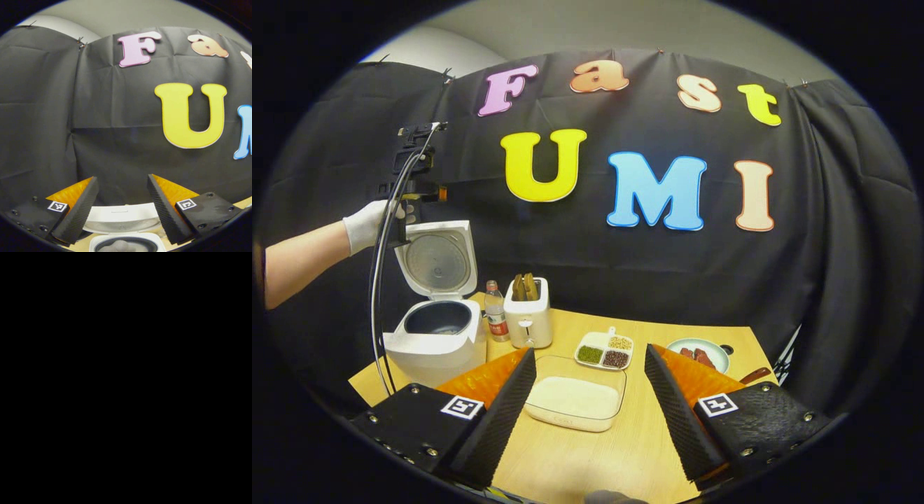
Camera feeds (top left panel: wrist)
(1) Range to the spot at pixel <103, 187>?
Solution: 0.651 m
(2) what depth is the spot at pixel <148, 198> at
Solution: 0.551 m
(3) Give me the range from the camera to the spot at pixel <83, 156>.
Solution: 0.696 m
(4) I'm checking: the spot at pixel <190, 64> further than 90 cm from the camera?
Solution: no
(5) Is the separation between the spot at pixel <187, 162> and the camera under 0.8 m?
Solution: yes
